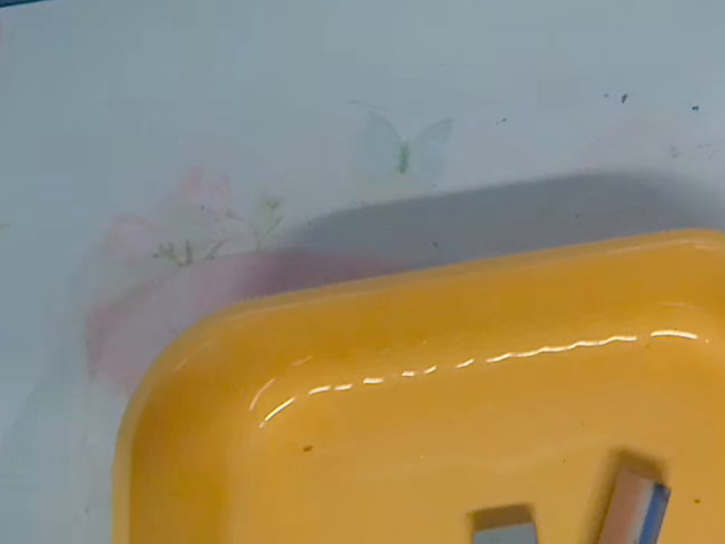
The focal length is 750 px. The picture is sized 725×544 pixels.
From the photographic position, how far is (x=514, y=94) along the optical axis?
0.354 meters

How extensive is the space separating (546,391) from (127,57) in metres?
0.253

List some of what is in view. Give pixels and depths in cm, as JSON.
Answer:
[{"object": "pink-and-blue eraser", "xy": [629, 531], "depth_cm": 25.6}, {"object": "storage box", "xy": [373, 446], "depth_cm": 30.7}]

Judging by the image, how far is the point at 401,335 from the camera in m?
0.300

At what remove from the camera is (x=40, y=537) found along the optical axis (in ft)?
1.115

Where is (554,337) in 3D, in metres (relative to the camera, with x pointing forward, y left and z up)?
(0.300, -0.079, -0.026)

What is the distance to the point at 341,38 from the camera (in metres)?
0.389

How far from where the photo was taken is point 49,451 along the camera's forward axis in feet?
1.156

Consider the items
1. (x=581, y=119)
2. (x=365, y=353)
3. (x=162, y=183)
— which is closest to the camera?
(x=365, y=353)

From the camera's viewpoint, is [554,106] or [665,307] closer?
[665,307]

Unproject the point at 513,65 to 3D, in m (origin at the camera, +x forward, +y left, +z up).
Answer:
(0.360, -0.073, 0.092)

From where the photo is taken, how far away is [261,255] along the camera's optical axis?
1.173 ft

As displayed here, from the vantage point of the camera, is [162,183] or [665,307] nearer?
[665,307]

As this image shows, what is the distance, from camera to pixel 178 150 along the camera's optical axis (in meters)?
0.388

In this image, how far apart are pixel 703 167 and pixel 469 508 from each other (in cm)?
17.5

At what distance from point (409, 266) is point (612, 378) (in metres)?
0.100

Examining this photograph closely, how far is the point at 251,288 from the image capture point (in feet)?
1.157

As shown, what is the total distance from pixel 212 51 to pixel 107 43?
5.0cm
